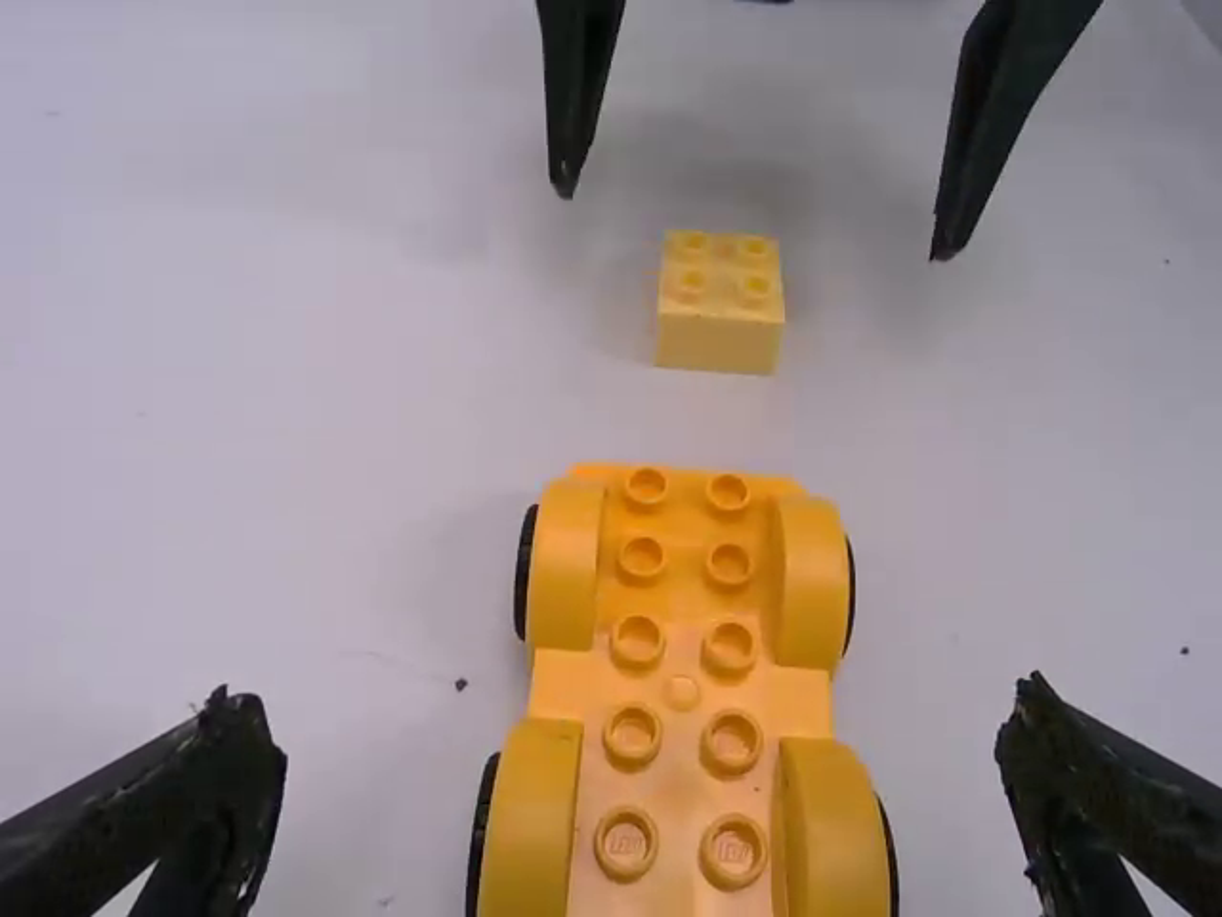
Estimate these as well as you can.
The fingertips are 5 centimetres off the table.
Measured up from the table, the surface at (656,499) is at 2 centimetres.
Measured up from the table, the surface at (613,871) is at 2 centimetres.
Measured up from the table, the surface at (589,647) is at 2 centimetres.
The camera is 14 centimetres above the table.
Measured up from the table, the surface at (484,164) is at 0 centimetres.
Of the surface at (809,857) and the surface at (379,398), the surface at (809,857) is higher.
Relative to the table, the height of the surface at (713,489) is 2 centimetres.
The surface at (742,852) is 2 centimetres above the table.
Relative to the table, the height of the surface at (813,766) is 3 centimetres.
